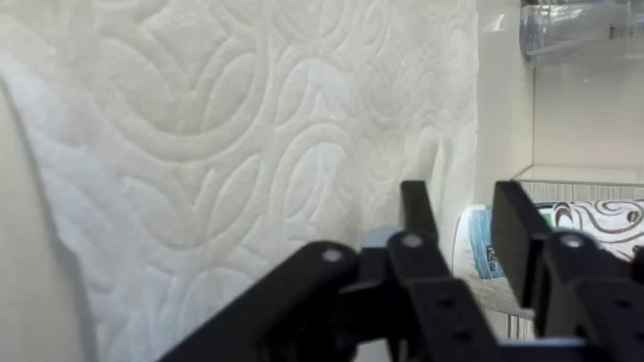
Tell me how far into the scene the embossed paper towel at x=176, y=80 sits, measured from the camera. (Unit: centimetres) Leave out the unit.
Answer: 11.7
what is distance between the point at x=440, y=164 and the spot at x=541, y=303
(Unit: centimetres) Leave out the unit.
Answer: 15.6
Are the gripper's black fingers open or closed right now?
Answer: The gripper looks open, with a gap between its two black fingertips.
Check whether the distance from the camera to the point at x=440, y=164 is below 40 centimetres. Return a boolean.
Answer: true
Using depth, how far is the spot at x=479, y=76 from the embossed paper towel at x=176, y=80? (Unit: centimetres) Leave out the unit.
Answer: 25.9
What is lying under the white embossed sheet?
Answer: The white embossed sheet is lying on a pale, cream-coloured surface.
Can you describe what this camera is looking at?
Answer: A white sheet with an embossed pattern of curves and leaf-like shapes lies across a pale surface, with black gripper parts reaching in from the bottom. On the right there is a clear plastic object at the top and, below it, a package with blue and white areas and dark swirls.
